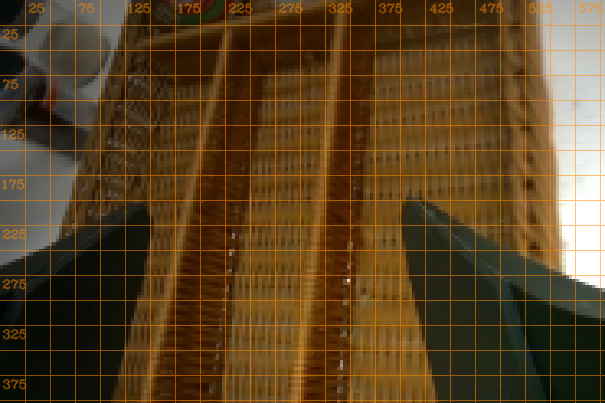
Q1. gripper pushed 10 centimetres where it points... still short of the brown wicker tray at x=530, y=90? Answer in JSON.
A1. {"value": false}

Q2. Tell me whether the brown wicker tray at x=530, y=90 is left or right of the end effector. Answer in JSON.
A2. {"value": "right"}

